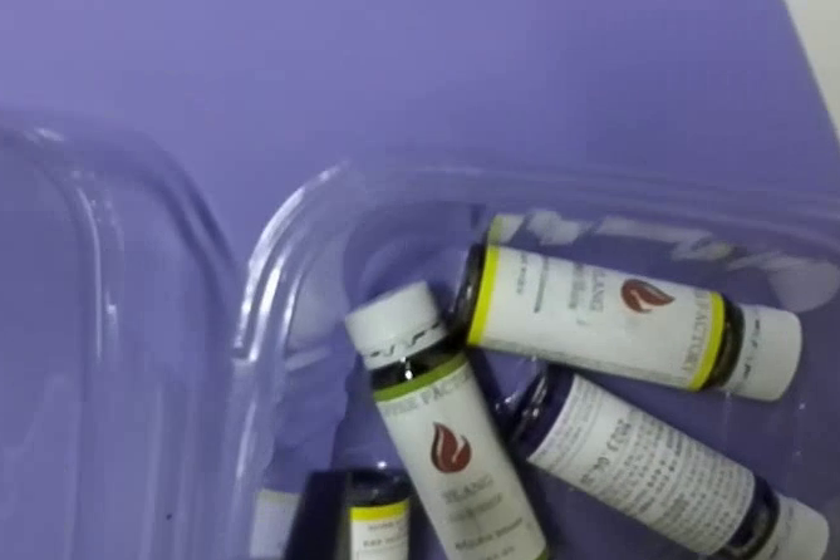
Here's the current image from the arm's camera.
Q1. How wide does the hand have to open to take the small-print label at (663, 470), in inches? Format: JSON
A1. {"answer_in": 0.9}

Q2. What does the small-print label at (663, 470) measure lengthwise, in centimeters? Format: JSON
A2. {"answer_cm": 5.1}

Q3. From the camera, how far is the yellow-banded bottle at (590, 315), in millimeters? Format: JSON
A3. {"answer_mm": 208}

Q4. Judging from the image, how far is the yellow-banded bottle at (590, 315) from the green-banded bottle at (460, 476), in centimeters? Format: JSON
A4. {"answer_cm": 4.8}

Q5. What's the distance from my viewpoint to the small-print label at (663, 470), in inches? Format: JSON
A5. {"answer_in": 8.5}

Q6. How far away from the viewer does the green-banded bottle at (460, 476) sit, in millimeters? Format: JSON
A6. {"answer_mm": 218}

